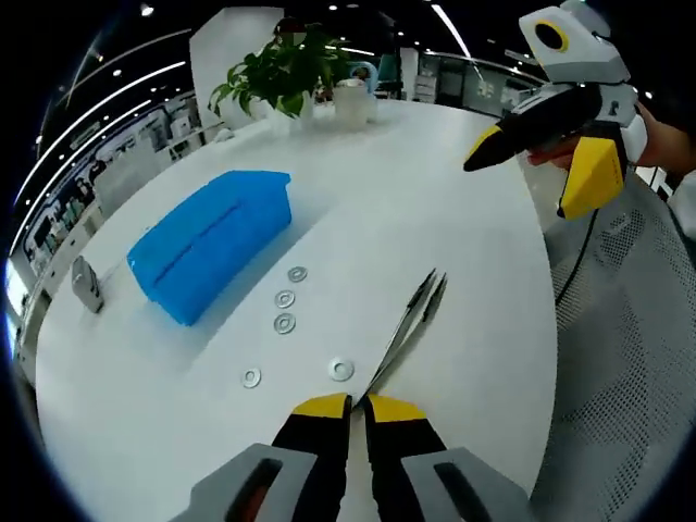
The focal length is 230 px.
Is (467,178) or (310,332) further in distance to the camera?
(467,178)

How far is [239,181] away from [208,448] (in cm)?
28.4

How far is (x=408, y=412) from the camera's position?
85 mm

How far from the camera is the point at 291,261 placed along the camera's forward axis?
0.198 m

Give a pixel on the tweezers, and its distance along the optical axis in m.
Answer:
[418, 296], 0.164 m

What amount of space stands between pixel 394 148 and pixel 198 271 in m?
0.397

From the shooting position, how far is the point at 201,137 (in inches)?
83.73

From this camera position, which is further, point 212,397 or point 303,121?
point 303,121

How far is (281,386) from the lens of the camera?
0.129m

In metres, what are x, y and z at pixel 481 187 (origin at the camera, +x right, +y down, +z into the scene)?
(0.178, -0.137, 0.284)

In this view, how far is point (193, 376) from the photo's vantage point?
0.423 feet

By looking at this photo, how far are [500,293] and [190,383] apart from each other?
257mm

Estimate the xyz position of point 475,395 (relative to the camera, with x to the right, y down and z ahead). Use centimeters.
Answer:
(7.2, 7.2, 11.8)

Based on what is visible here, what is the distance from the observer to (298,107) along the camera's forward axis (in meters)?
0.432

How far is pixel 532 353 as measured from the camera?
12.9 centimetres

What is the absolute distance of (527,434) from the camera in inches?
3.65

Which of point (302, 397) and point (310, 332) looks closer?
point (302, 397)

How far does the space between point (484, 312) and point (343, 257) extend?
0.126 m
